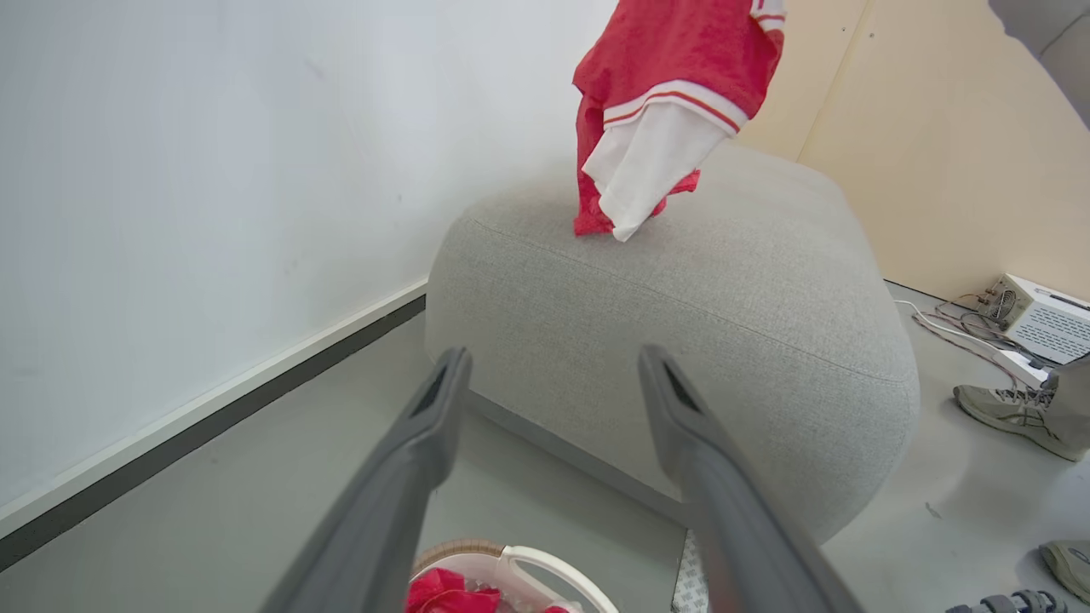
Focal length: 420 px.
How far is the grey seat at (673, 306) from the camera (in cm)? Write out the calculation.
Actual size ≈ 50.5 cm
Edge pixels: (481, 201), (910, 437)
Size in the image = sqrt((910 - 481)^2 + (437 - 201)^2) = 490 px
Depth = focal length * actual size / size in the image = 420 * 50.5 / 490 = 43.3 cm
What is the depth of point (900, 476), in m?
0.717
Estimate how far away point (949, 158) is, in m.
1.334
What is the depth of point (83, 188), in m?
0.338
